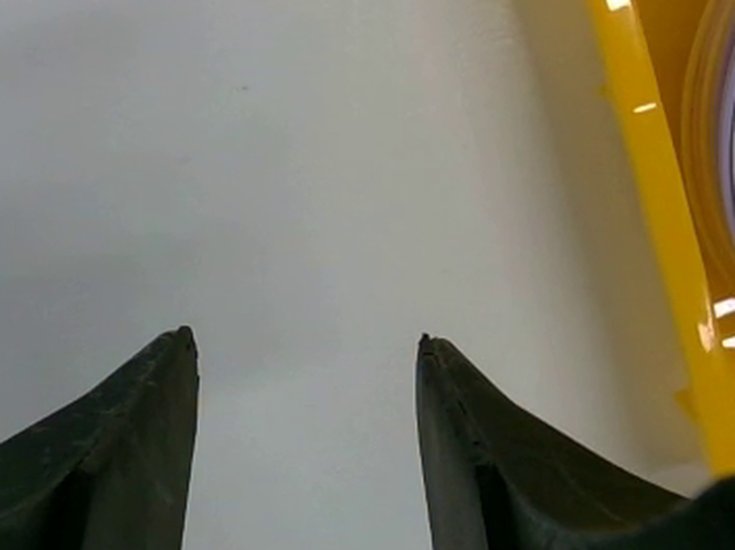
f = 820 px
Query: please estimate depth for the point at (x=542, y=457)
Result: ~8.8 cm
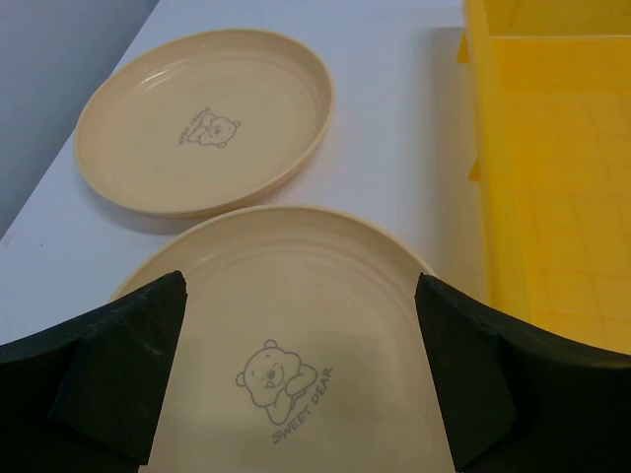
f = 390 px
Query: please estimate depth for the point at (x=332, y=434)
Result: ~19.0 cm
